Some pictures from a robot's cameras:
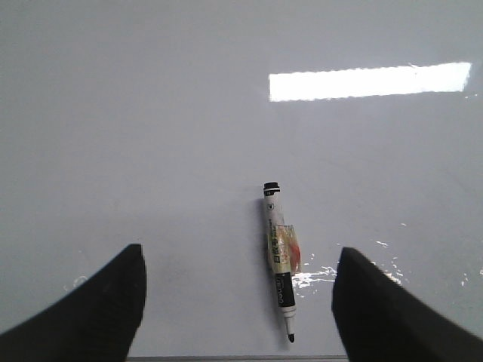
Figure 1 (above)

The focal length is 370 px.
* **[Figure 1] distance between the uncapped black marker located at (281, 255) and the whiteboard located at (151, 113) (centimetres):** 20
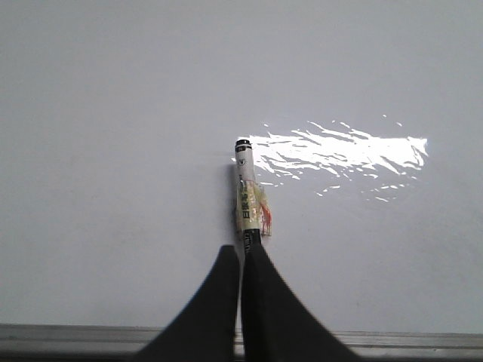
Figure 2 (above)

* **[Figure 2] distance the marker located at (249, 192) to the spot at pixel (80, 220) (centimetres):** 14
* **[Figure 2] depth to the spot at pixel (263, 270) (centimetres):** 9
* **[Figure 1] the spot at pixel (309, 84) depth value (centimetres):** 39
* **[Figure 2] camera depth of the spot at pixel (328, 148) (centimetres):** 36
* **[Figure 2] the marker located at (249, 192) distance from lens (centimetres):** 31
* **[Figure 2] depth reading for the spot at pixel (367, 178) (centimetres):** 35
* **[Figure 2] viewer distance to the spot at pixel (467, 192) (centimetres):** 36
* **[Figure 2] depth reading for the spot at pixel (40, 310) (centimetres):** 28
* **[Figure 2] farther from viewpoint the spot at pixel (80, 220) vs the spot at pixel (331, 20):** spot at pixel (331, 20)
